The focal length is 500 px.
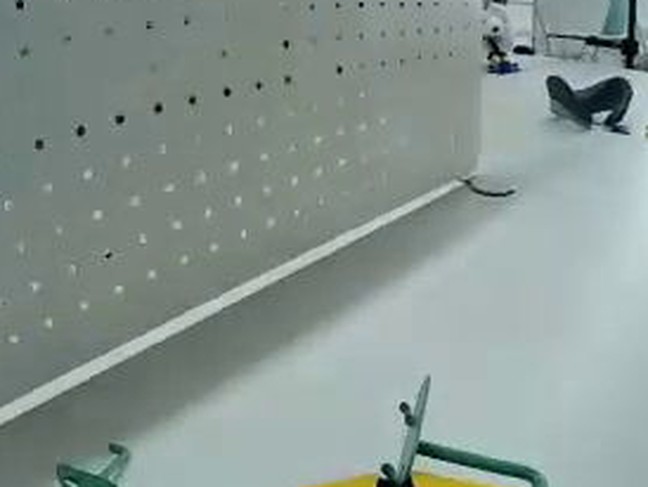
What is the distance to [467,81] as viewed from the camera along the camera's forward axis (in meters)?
0.502

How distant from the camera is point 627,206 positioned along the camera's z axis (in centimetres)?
47.7

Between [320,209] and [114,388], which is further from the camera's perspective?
[320,209]

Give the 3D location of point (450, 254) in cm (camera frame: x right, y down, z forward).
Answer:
(10.7, 0.9, 41.4)

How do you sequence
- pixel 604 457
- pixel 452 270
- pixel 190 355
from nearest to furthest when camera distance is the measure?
pixel 604 457, pixel 190 355, pixel 452 270

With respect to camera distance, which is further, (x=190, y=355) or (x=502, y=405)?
(x=190, y=355)

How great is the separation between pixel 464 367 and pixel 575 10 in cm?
567.5

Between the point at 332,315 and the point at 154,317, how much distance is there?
124mm

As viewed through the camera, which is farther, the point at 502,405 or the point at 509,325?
the point at 509,325

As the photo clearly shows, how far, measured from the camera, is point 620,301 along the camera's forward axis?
32.7 centimetres

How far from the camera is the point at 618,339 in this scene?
29.1 cm

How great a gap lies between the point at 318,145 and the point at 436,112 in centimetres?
16.0

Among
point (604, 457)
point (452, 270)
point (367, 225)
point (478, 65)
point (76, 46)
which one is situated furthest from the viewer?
point (478, 65)

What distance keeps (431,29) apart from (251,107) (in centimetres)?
21.2

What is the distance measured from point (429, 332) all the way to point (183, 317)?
177 mm

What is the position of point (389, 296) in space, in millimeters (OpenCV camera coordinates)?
(48, 39, 365)

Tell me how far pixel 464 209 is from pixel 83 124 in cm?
36.8

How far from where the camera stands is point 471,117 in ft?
1.733

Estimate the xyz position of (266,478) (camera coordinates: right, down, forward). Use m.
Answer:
(-0.031, 0.116, 0.228)

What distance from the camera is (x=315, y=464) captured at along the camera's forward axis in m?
0.235

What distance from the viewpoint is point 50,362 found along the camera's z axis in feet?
0.918

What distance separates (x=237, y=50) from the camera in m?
0.310

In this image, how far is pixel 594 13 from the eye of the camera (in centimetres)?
445.1
